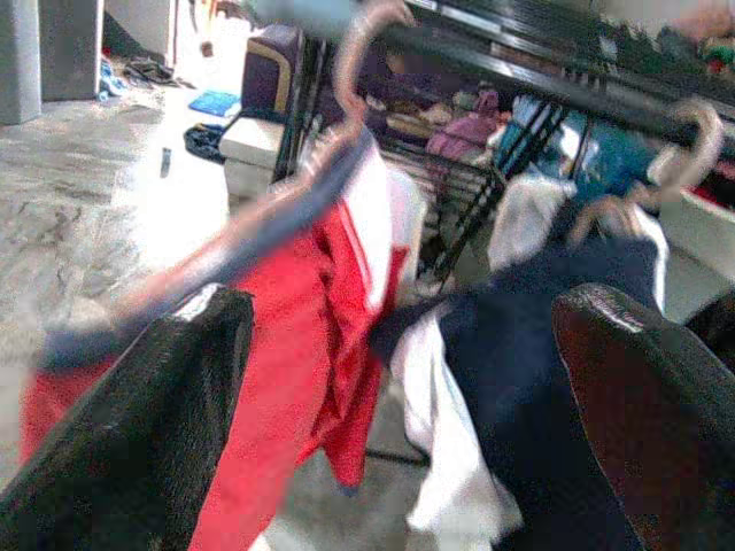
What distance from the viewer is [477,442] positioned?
1.225 feet

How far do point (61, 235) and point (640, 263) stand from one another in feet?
4.630

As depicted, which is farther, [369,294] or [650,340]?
[369,294]

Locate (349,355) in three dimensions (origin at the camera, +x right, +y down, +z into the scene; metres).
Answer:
(-0.016, 0.077, 0.428)

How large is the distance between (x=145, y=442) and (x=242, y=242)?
0.191 meters

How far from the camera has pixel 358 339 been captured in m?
0.395

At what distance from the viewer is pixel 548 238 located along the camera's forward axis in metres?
0.412

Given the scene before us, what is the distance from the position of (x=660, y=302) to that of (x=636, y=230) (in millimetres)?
55

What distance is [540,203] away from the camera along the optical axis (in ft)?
1.385

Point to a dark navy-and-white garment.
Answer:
(541, 367)

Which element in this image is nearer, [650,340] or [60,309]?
[650,340]

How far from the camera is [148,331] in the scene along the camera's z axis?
0.246 ft

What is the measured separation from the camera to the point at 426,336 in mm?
381

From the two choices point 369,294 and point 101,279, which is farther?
point 101,279

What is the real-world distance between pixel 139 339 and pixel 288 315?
242mm

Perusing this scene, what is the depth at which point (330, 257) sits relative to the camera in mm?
317

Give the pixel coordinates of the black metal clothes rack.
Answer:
(517, 68)

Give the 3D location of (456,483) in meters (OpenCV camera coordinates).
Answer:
(0.073, 0.175, 0.383)

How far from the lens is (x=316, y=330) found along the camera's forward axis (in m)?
0.358
